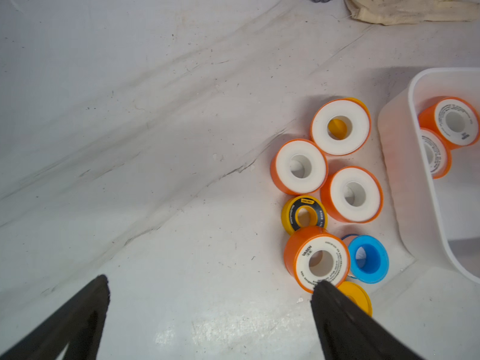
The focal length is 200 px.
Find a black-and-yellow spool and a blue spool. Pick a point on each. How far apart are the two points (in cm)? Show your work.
Black-and-yellow spool: at (304, 215), depth ≈ 27.4 cm
Blue spool: at (368, 258), depth ≈ 26.8 cm
Offset in the image plane ≈ 9.9 cm
Depth offset = 27.4 - 26.8 = 0.6 cm
Distance = √(offset in the image plane² + depth offset²) = √(9.9² + 0.6²) = 9.9 cm
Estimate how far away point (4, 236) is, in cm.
25.9
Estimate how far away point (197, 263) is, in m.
0.263
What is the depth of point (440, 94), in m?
0.302
